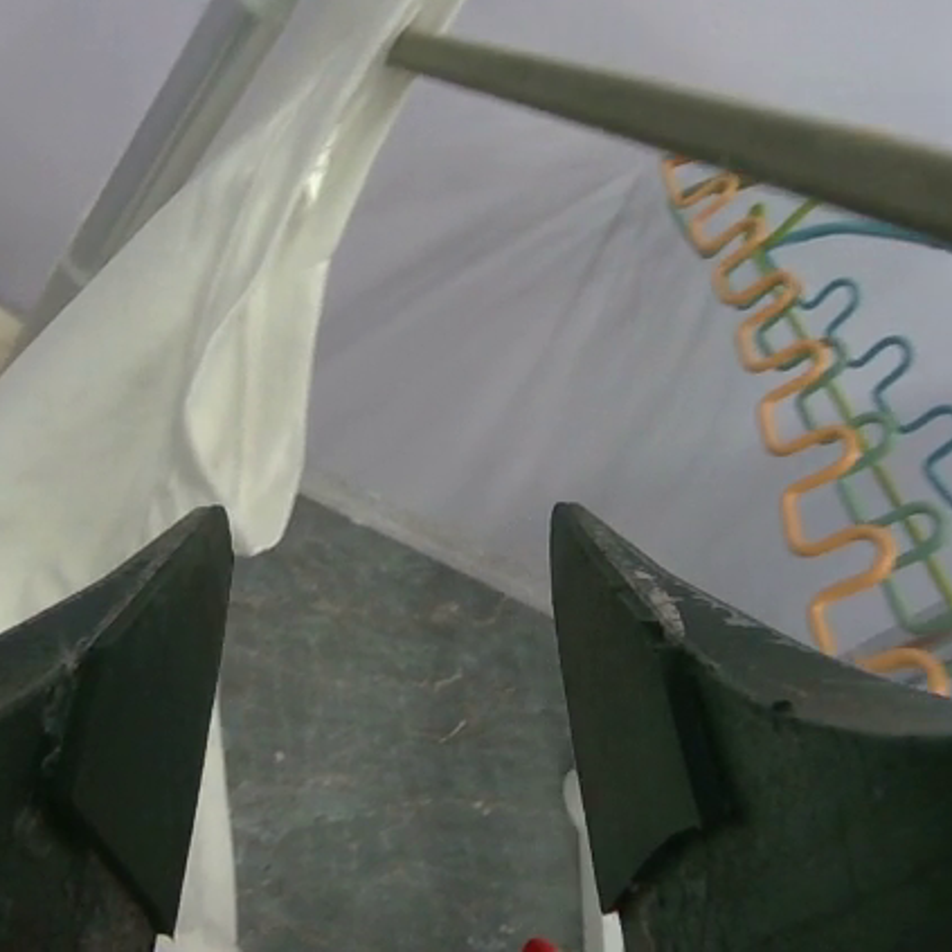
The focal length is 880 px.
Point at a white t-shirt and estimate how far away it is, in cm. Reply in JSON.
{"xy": [95, 435], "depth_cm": 27.5}
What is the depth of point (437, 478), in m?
0.71
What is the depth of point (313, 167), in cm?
24.3
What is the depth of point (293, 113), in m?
0.24
